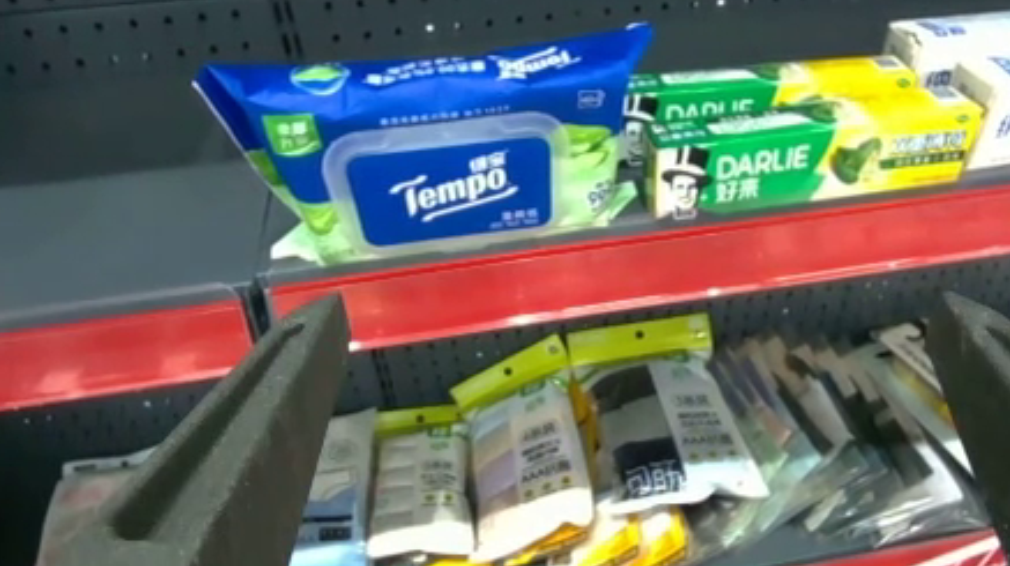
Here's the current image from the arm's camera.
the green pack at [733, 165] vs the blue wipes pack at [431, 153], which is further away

It would be the green pack.

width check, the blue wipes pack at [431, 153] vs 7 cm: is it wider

Yep

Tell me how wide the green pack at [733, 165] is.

5.7 cm wide.

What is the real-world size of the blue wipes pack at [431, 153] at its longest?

My estimate is 18.2 cm.

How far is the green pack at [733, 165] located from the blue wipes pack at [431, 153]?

17.9 cm

